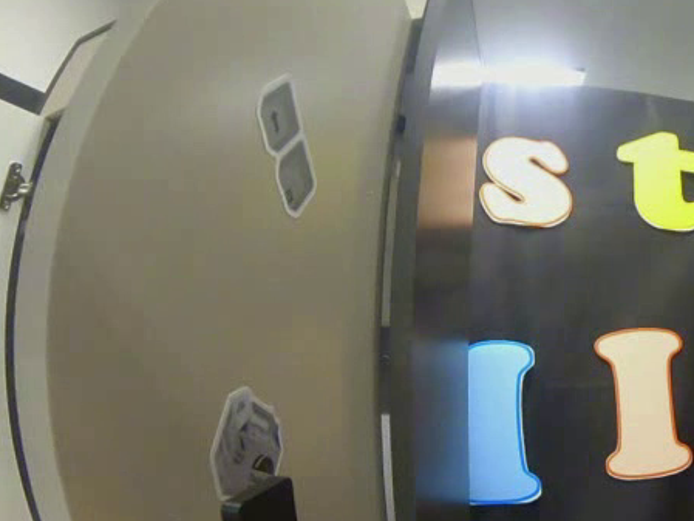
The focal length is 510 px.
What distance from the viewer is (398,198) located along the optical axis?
319mm

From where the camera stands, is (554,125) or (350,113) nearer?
(350,113)

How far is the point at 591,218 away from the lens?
2.844 ft

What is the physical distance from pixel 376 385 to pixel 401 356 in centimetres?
2.6

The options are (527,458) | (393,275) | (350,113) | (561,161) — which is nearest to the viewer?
(350,113)

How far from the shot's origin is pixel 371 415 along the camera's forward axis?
28.8 centimetres

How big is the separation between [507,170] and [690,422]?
665 millimetres

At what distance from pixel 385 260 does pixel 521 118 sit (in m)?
0.828

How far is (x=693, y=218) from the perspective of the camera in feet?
2.716

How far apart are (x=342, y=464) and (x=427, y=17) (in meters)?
0.370

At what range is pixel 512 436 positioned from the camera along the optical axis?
0.703 metres

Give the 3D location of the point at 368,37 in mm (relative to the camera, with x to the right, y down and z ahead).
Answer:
(-1, -158, 285)

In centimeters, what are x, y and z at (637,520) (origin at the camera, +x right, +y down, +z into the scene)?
(48.9, 52.9, 64.5)

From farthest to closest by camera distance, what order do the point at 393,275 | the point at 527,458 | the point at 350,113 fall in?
the point at 527,458 → the point at 393,275 → the point at 350,113

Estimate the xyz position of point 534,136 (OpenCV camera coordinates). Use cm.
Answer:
(36.8, -30.8, 96.1)

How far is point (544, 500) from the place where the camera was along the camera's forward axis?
2.269 feet

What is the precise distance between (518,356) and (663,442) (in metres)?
0.341

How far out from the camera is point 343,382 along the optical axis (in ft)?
0.832

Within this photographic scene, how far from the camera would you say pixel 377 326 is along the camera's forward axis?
1.008 feet

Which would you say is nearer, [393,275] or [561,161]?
[393,275]

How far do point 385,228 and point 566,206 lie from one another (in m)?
0.693

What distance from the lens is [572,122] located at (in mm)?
967
